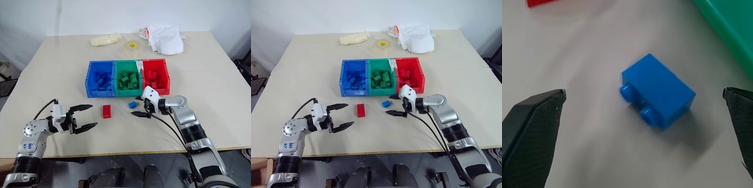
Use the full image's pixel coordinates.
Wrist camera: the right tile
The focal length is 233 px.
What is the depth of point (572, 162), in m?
0.104
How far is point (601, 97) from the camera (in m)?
0.124
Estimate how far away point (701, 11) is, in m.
0.126
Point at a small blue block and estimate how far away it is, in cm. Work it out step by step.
Position in the image: (657, 90)
Edges: (638, 108), (673, 73)
Size in the image = sqrt((673 - 638)^2 + (108 - 73)^2) = 49 px
Real size: about 2.5 cm
Distance = focal length * real size / size in the image = 233 * 2.5 / 49 = 11.9 cm
